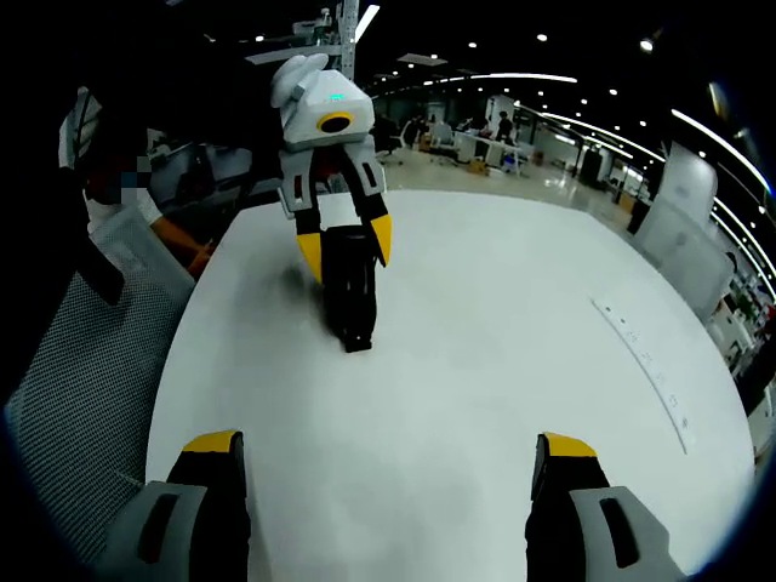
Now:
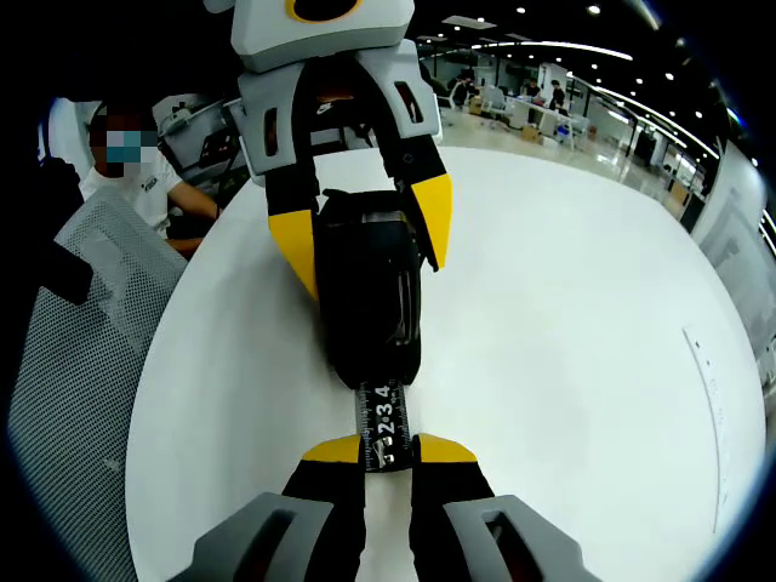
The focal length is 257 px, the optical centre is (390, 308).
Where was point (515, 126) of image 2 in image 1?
[463, 160]
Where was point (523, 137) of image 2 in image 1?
[470, 170]
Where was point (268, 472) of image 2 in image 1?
[286, 389]
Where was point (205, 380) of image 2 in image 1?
[232, 343]
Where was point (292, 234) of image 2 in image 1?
[310, 246]
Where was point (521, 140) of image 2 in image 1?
[469, 172]
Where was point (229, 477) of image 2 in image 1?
[255, 400]
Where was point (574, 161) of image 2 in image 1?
[519, 189]
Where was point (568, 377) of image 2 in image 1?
[478, 322]
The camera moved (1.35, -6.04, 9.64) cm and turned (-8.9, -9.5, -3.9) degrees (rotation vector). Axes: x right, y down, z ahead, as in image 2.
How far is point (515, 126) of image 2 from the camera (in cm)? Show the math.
In image 1: (463, 160)
Lens distortion: too large to triangulate
Depth by eye ≈ 303.4 cm
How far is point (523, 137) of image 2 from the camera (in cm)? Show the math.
In image 1: (470, 170)
Lens distortion: too large to triangulate
Depth by eye ≈ 283.9 cm
